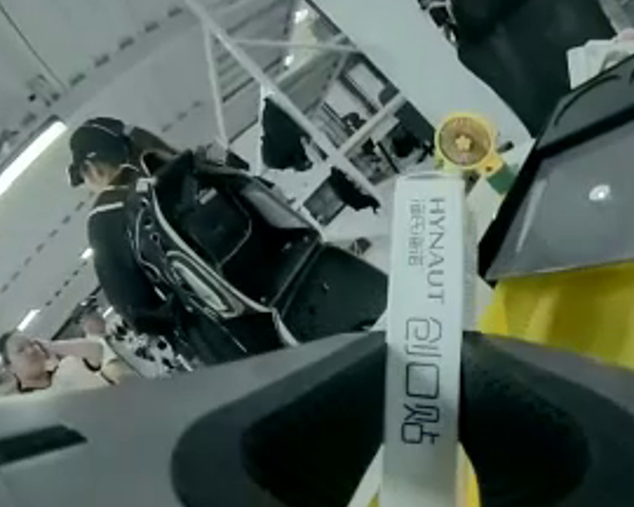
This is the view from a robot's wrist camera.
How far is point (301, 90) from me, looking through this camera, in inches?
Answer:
74.0 inches or so.
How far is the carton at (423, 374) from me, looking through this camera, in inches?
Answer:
3.8 inches or so.
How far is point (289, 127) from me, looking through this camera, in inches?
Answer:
62.6 inches or so.
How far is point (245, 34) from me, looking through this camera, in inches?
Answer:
69.0 inches or so.
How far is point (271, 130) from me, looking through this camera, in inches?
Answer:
64.4 inches or so.
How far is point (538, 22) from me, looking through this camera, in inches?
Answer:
31.1 inches or so.
